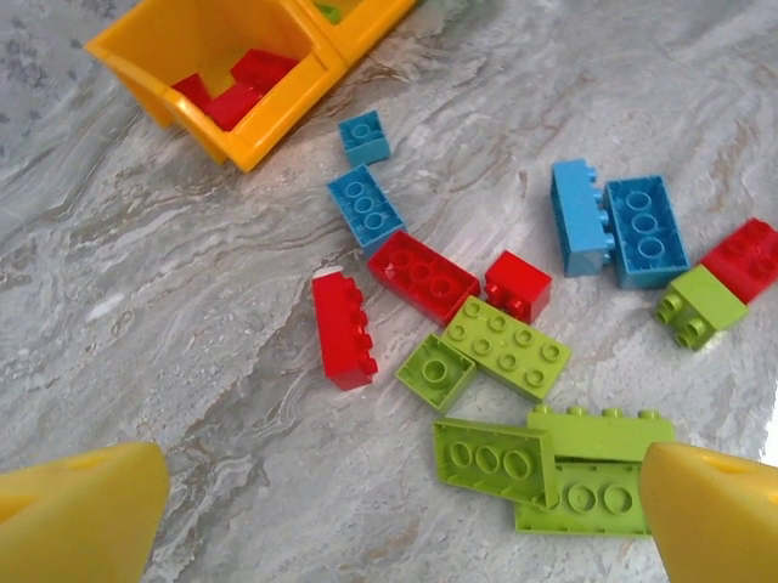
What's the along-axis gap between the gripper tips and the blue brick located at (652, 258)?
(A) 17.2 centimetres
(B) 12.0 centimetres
A
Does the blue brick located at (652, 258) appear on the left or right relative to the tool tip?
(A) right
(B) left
A
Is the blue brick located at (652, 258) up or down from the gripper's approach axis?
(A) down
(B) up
A
